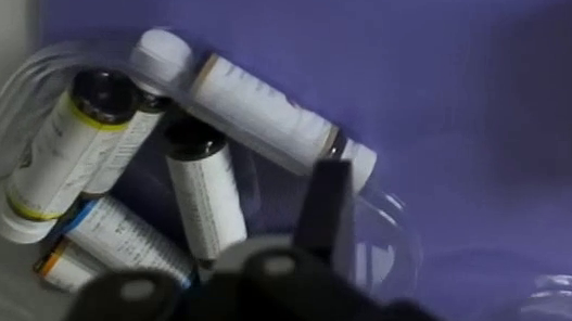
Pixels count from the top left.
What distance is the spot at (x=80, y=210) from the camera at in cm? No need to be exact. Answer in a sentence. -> In this image, the depth of the spot at (x=80, y=210) is roughly 34 cm.
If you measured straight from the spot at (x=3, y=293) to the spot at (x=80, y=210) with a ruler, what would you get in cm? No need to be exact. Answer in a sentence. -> The segment joining the spot at (x=3, y=293) and the spot at (x=80, y=210) has a length of 8 cm.
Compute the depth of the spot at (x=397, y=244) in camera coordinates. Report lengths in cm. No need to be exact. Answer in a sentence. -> The camera is separated from the spot at (x=397, y=244) by 34 cm.
